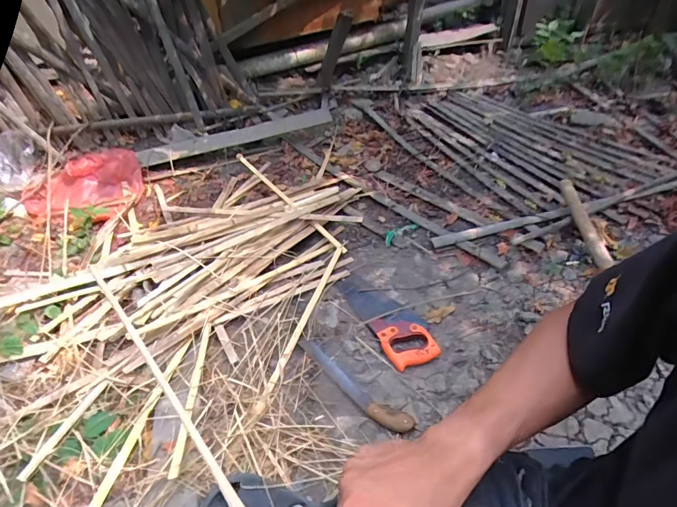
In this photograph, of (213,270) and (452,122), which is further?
(452,122)

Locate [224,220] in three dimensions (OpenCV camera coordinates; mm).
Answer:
(-346, -101, 1197)

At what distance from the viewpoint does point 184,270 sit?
1054 millimetres

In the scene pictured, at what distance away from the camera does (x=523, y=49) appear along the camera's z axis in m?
1.971

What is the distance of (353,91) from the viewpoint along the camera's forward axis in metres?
1.822

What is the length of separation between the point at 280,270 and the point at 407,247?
37.2 cm

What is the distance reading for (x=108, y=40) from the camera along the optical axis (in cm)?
137.0

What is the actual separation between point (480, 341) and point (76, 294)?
103.9 centimetres

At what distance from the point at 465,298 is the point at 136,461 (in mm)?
811

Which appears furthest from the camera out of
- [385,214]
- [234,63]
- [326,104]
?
[326,104]

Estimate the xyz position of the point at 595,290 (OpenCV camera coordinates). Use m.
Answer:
(0.259, 0.038, 0.397)

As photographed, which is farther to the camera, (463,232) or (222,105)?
(222,105)

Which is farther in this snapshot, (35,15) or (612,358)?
(35,15)

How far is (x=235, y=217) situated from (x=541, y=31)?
1711mm

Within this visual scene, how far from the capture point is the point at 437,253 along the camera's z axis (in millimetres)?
1111

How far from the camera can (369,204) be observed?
1.305 metres

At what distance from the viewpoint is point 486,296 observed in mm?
1004

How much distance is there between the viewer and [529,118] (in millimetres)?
1666

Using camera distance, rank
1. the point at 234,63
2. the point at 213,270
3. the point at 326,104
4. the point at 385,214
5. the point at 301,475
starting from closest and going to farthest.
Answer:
the point at 301,475, the point at 213,270, the point at 385,214, the point at 234,63, the point at 326,104

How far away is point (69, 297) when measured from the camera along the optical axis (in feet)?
3.400

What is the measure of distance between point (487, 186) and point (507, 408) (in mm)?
1055

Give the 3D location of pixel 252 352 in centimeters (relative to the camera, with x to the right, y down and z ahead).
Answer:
(-20.2, 23.5, 93.0)

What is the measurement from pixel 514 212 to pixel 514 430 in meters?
0.964
